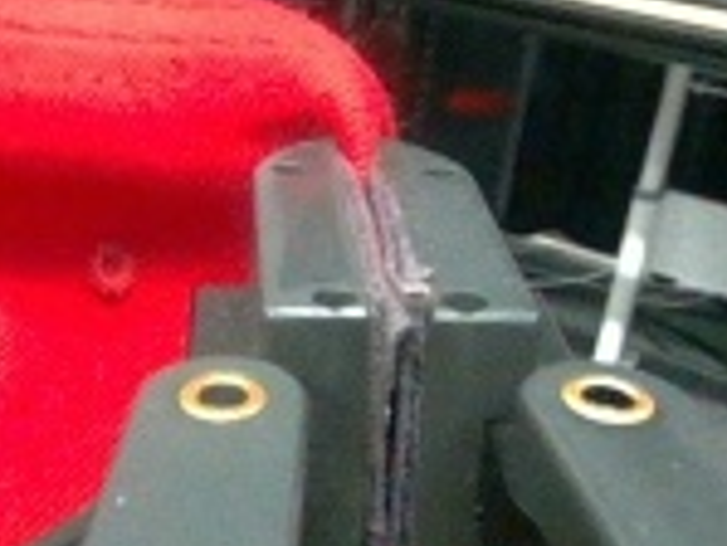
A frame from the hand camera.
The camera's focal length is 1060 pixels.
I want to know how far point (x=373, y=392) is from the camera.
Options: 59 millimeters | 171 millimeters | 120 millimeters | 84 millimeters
84 millimeters
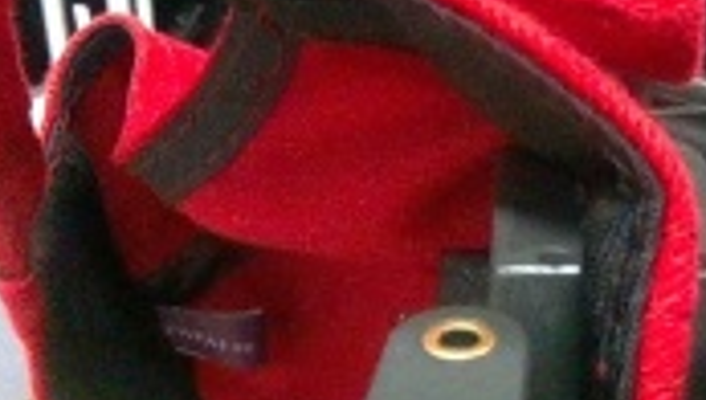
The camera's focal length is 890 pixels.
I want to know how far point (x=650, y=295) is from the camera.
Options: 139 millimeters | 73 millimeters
73 millimeters
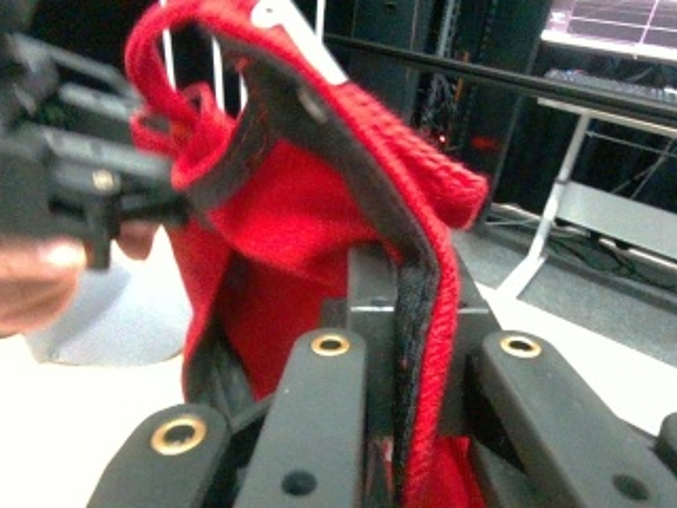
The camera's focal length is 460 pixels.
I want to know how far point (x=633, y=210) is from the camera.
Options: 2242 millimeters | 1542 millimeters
1542 millimeters
